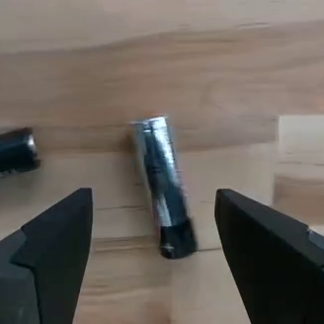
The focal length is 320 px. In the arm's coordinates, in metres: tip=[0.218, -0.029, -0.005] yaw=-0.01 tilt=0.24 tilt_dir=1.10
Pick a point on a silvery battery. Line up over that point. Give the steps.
Silvery battery: pixel (164, 183)
Where the gripper would land: (159, 204)
Gap right in the picture ≈ 0.002 m
Gap up in the picture ≈ 0.008 m
Picture right, in the arm's axes = (cos(yaw), sin(yaw)) = (cos(-0.01), sin(-0.01)) = (1.000, -0.010)
Picture up, in the arm's axes = (-sin(yaw), cos(yaw)) = (0.010, 1.000)
Move = gap right · picture right + gap up · picture up = 0.002 · (1.000, -0.010) + 0.008 · (0.010, 1.000) = (0.002, 0.008) m
Goal = tip + move = (0.218, -0.029) + (0.002, 0.008) = (0.220, -0.021) m
Distance to move = √(0.002² + 0.008²) = 0.008 m
Already lined up (within 0.02 m)? 0.008 < 0.02, so yes
